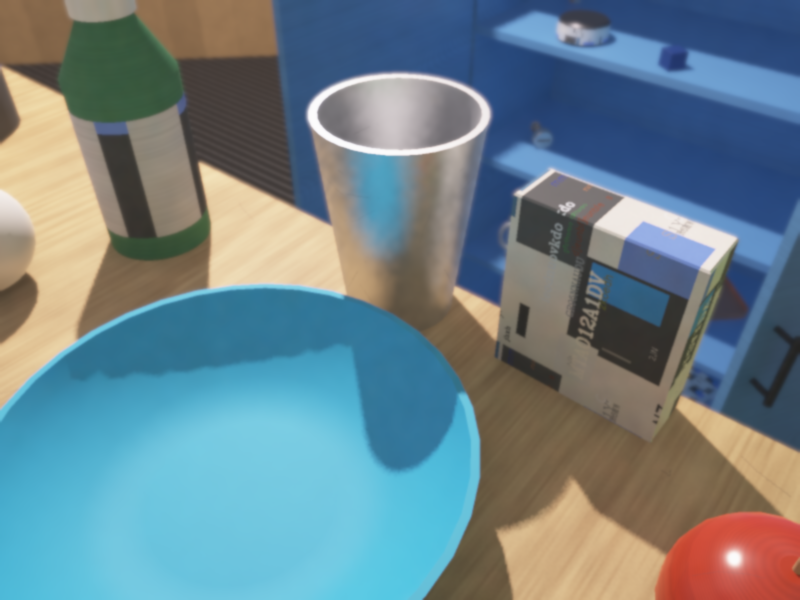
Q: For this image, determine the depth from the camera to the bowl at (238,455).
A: roughly 28.0 centimetres
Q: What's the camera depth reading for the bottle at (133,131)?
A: roughly 33.7 centimetres
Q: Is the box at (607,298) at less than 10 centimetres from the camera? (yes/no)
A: no
